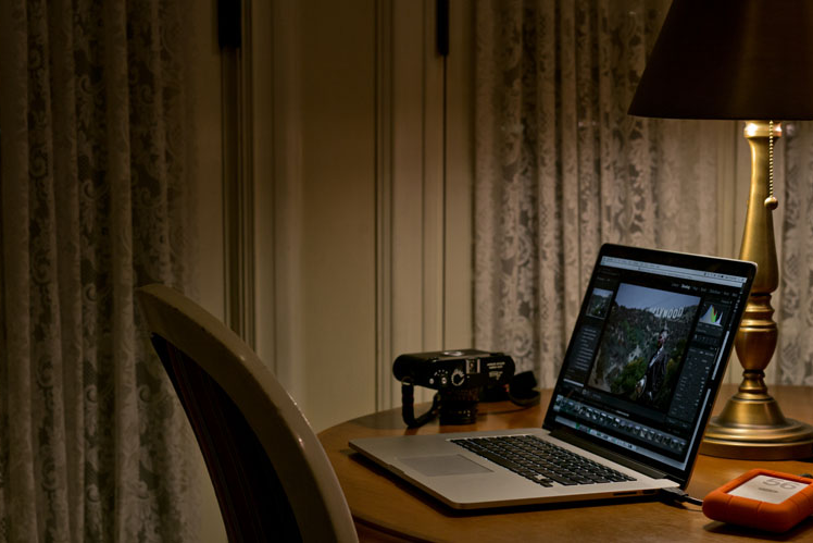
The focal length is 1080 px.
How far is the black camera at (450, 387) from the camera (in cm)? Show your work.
Edge pixels: (393, 377), (515, 365)
Real size ≈ 19.4 cm
Apparent size = sqrt((515 - 393)^2 + (377 - 365)^2) = 123 px
Depth = focal length * real size / apparent size = 1080 * 19.4 / 123 = 170.3 cm
